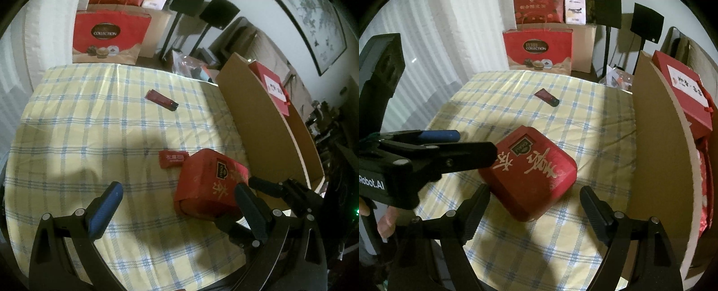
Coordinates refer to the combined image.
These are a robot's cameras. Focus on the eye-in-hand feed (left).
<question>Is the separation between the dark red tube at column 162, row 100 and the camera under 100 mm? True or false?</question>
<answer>False</answer>
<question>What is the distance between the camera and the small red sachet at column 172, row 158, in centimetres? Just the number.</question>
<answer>18.9</answer>
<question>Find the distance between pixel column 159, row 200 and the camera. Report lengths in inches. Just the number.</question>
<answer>6.2</answer>
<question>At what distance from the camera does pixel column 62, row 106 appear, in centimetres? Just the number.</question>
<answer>15.0</answer>
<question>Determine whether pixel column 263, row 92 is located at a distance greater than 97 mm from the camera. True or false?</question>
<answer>True</answer>
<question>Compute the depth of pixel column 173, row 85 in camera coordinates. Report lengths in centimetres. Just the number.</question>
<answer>27.2</answer>
